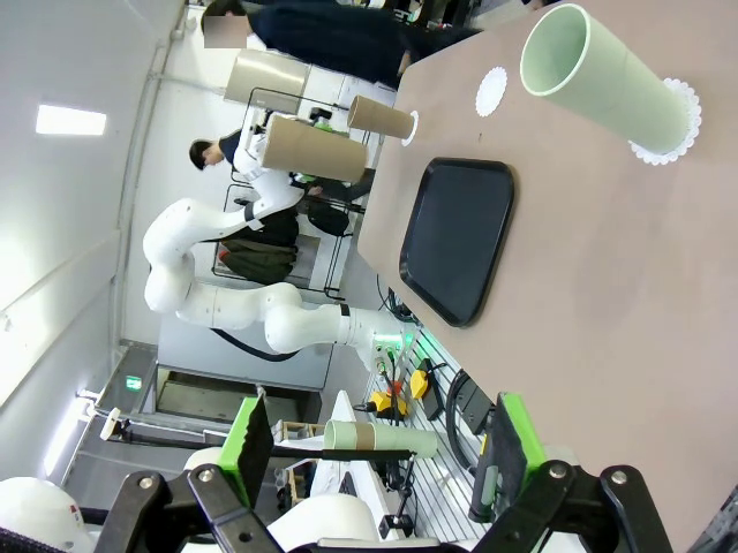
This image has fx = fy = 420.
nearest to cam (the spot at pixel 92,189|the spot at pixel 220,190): the spot at pixel 92,189
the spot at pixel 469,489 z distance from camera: 0.76 metres
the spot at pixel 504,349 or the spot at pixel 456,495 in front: the spot at pixel 504,349
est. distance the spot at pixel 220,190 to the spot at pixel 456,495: 4.19 metres
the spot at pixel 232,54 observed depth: 3.84 metres
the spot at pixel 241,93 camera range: 4.00 metres
